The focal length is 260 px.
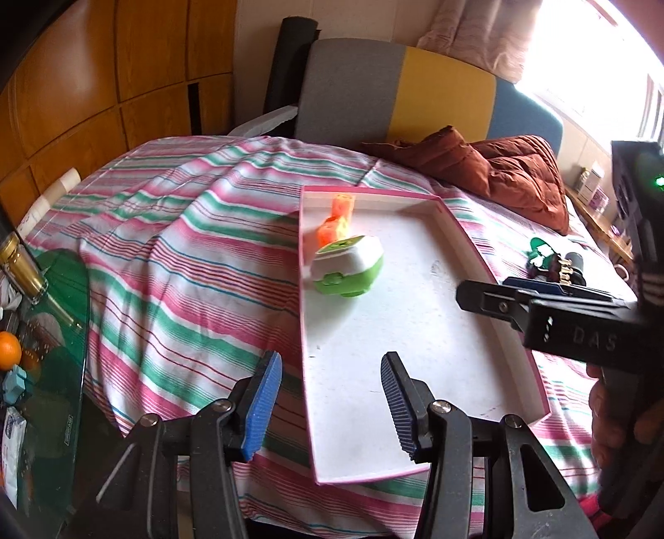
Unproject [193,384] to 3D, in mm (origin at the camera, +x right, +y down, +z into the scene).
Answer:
(-99, 68, 156)

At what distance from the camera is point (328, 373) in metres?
0.178

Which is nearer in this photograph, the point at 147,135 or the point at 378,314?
the point at 378,314

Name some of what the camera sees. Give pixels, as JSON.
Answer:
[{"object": "glass side table", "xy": [54, 340]}, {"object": "bottle", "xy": [23, 265]}]

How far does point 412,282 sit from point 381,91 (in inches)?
35.32

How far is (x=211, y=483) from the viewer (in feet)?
0.144

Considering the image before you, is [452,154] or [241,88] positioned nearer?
[452,154]

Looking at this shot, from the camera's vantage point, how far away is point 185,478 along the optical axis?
0.375ft

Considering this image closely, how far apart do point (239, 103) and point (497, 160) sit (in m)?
1.300

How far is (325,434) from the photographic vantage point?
148 millimetres

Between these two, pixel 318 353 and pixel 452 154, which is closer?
pixel 318 353

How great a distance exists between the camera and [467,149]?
1.202 ft

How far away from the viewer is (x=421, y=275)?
0.250 metres

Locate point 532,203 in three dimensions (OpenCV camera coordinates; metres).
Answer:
(0.426, -0.183, 0.387)

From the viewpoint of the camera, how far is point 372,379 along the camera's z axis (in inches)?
6.96

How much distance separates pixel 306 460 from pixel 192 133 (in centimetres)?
130.6

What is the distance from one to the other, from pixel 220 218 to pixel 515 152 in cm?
74.9

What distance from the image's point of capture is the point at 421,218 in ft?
1.049
